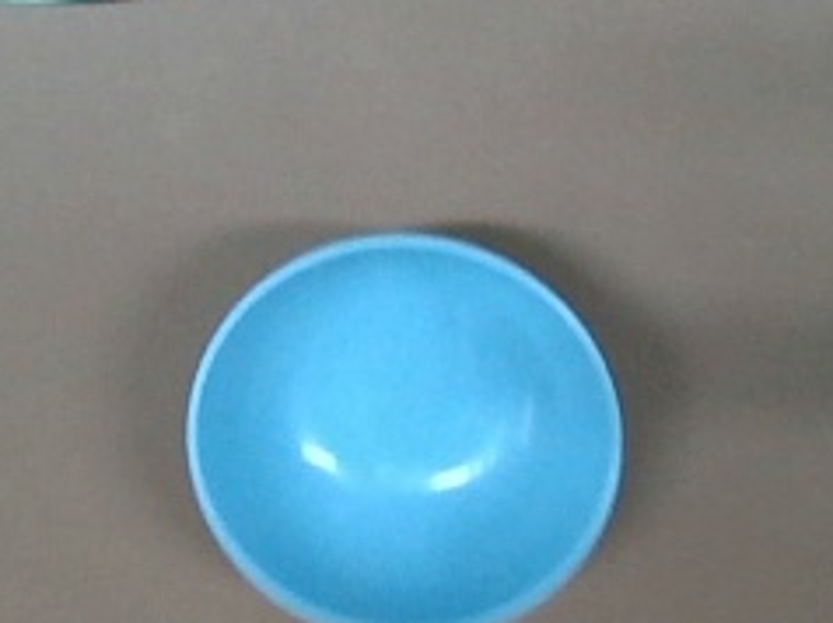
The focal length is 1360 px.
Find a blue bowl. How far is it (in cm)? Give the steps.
Position in the image: (404, 407)
Endpoints: (190, 439), (621, 439)
Size in the image = 621 - 190 = 431 px
True size ≈ 13.7 cm
Depth = focal length · true size / size in the image = 1360 · 13.7 / 431 = 43.2 cm
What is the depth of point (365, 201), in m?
0.461
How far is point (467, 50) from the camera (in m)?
0.444
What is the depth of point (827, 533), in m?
0.482
